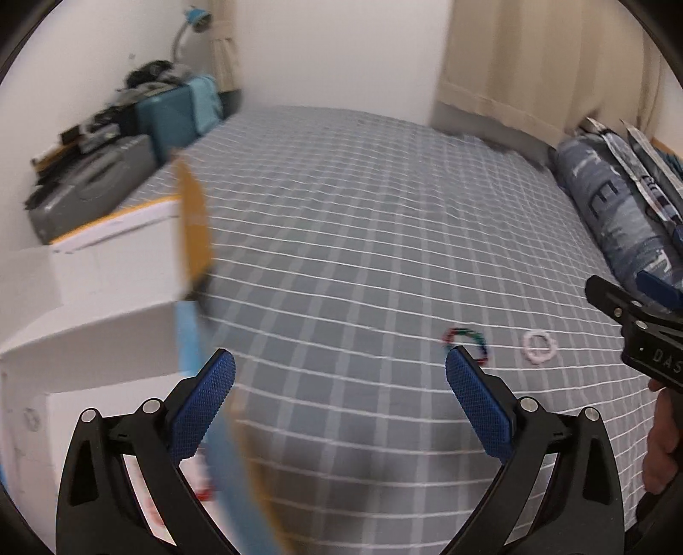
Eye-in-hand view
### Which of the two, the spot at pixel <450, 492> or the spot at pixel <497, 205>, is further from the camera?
The spot at pixel <497, 205>

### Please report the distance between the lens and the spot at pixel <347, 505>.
Roughly 18.2 centimeters

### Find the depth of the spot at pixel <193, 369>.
Roughly 14.9 centimeters

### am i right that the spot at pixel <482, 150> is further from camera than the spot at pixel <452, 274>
Yep

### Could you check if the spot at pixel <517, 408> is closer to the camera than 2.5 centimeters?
Nope

